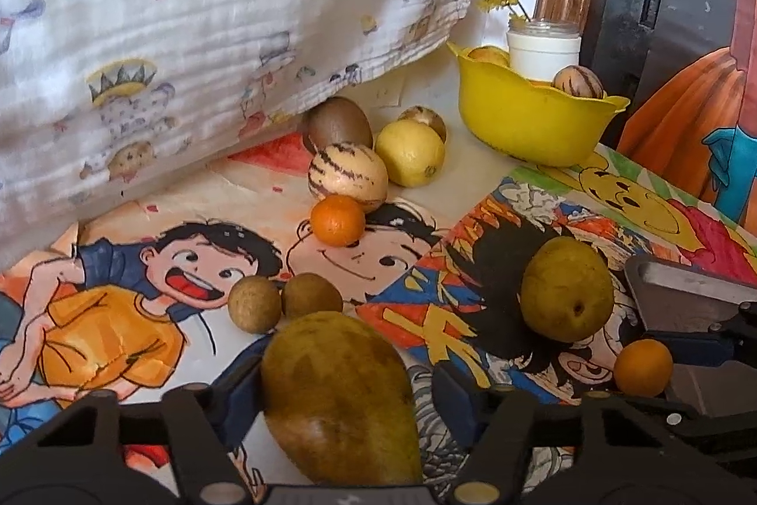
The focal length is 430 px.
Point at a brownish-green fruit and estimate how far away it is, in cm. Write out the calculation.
Position in the image: (334, 383)
Endpoints: (264, 409), (412, 393)
Size in the image = √((412 - 264)² + (409 - 393)²) = 149 px
Actual size ≈ 4.4 cm
Depth = focal length × actual size / size in the image = 430 × 4.4 / 149 = 12.7 cm
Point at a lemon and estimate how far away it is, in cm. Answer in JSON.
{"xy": [412, 152], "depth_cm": 31.8}
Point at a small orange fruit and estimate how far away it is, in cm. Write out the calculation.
Position in the image: (337, 220)
Endpoints: (309, 220), (364, 220)
Size in the image = 364 - 309 = 55 px
Actual size ≈ 3.3 cm
Depth = focal length × actual size / size in the image = 430 × 3.3 / 55 = 25.8 cm
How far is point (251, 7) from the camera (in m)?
0.198
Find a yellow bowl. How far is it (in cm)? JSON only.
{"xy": [528, 120], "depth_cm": 38.3}
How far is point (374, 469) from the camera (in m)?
0.109
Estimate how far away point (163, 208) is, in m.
0.254
